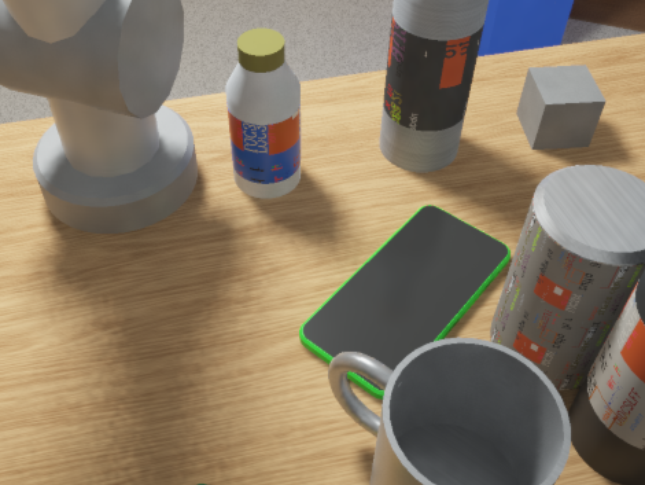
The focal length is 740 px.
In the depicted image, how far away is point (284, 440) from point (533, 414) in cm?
13.4

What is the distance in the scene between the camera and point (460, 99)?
1.670 ft

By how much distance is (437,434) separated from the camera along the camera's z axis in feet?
1.349

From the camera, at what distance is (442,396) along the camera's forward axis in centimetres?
39.2

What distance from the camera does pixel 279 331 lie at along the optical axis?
1.499ft

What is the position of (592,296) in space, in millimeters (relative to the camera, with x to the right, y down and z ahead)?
(130, 26, 363)

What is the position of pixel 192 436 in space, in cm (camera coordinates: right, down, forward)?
(-7.2, 10.7, 41.1)

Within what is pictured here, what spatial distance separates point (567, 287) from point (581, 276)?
1.1cm

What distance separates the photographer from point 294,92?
47.8 centimetres

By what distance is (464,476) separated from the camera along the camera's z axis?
15.60 inches

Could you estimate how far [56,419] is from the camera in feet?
1.361

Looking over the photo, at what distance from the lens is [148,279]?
48.1 cm

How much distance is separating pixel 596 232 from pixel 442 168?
0.699ft

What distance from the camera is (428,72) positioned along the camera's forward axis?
483 millimetres

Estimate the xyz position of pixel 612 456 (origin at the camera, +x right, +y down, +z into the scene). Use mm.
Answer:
(147, 109, 387)

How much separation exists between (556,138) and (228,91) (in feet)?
0.830
